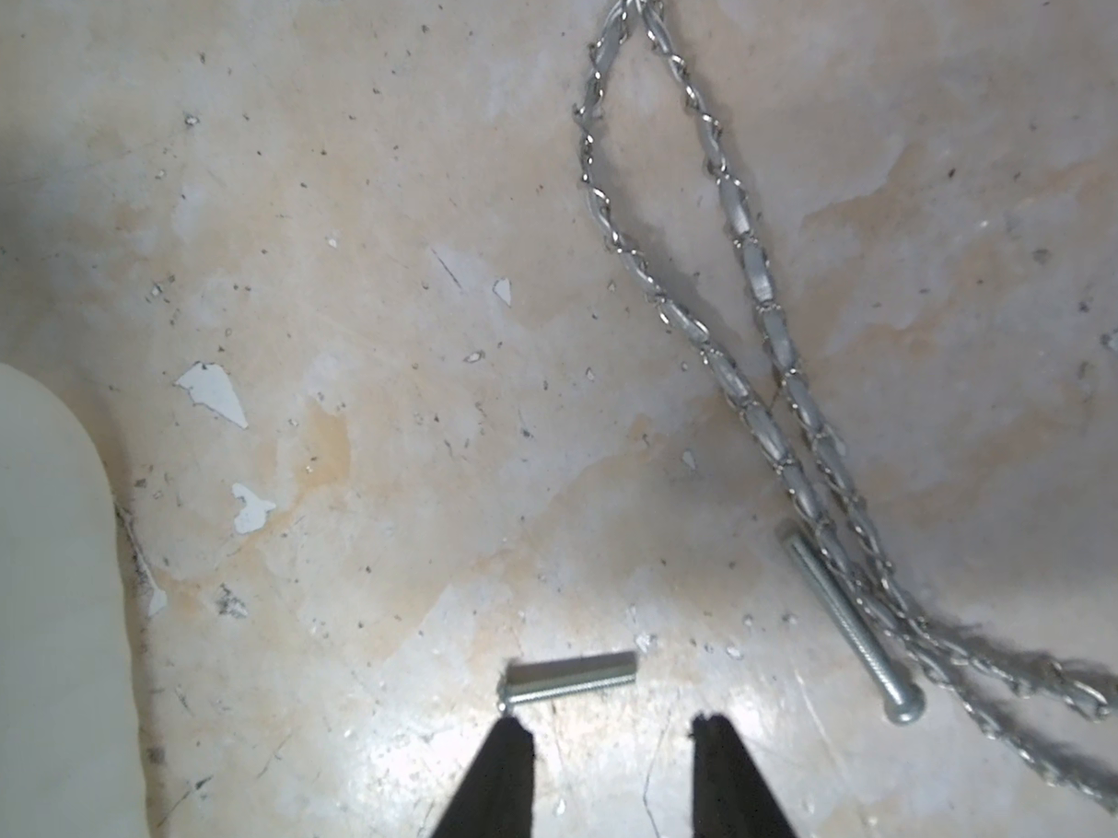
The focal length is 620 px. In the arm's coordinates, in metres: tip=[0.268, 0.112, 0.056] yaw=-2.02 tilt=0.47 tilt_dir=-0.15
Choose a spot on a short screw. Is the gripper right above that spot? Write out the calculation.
Short screw: pixel (572, 680)
Spot straight below the gripper: (608, 638)
Offset right in the picture ~ -0.008 m
Offset up in the picture ~ -0.008 m
Picture right, in the arm's axes = (cos(yaw), sin(yaw)) = (cos(-2.02), sin(-2.02)) = (-0.434, -0.901)
Picture up, in the arm's axes = (-sin(yaw), cos(yaw)) = (0.901, -0.434)
Move = offset right * picture right + offset up * picture up = -0.008 * (-0.434, -0.901) + (-0.008) * (0.901, -0.434) = (-0.004, 0.011) m
New position = tip + move = (0.268, 0.112) + (-0.004, 0.011) = (0.264, 0.123) m
Distance to move = sqrt((-0.004)**2 + 0.011**2) = 0.012 m
Lined up (within 0.02 m)? 0.012 < 0.02, so yes
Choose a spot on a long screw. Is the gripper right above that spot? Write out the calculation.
Long screw: pixel (846, 620)
Spot straight below the gripper: (608, 638)
Offset right in the picture ~ 0.051 m
Offset up in the picture ~ 0.008 m
Picture right, in the arm's axes = (cos(yaw), sin(yaw)) = (cos(-2.02), sin(-2.02)) = (-0.434, -0.901)
Picture up, in the arm's axes = (-sin(yaw), cos(yaw)) = (0.901, -0.434)
Move = offset right * picture right + offset up * picture up = 0.051 * (-0.434, -0.901) + 0.008 * (0.901, -0.434) = (-0.015, -0.049) m
New position = tip + move = (0.268, 0.112) + (-0.015, -0.049) = (0.253, 0.063) m
Distance to move = sqrt((-0.015)**2 + (-0.049)**2) = 0.051 m
Lined up (within 0.02 m)? 0.051 >= 0.02, so no
